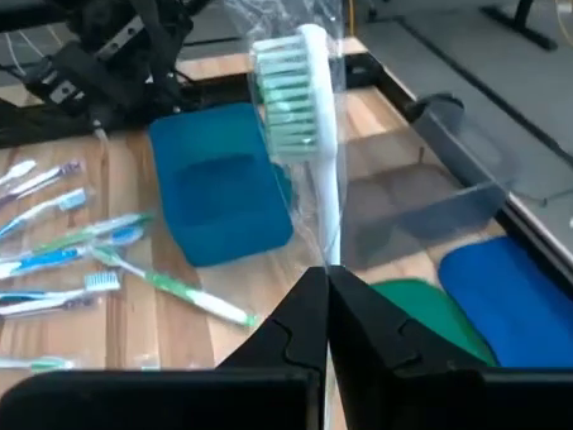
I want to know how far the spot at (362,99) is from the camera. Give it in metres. About 0.626 m.
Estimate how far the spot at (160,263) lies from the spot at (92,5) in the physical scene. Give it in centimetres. roughly 24.3 cm
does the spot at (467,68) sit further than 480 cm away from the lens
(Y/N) N
